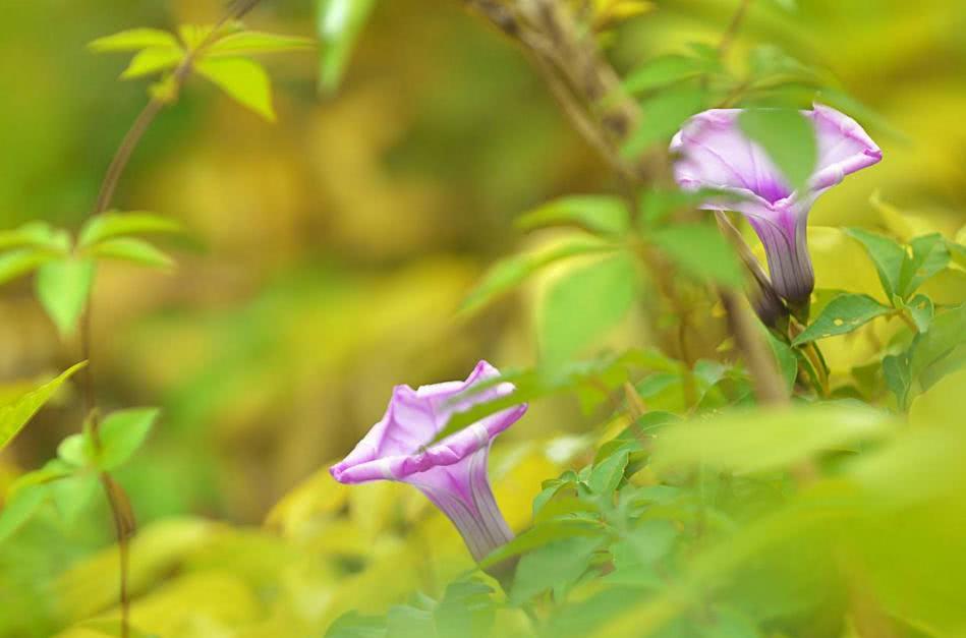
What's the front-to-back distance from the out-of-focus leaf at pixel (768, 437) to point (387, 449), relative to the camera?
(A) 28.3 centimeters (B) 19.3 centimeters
B
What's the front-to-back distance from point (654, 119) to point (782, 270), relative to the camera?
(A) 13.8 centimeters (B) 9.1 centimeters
A
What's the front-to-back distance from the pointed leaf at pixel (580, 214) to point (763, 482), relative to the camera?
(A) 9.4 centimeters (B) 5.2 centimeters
A
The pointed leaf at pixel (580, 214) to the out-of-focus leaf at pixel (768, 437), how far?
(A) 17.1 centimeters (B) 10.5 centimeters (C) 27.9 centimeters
B
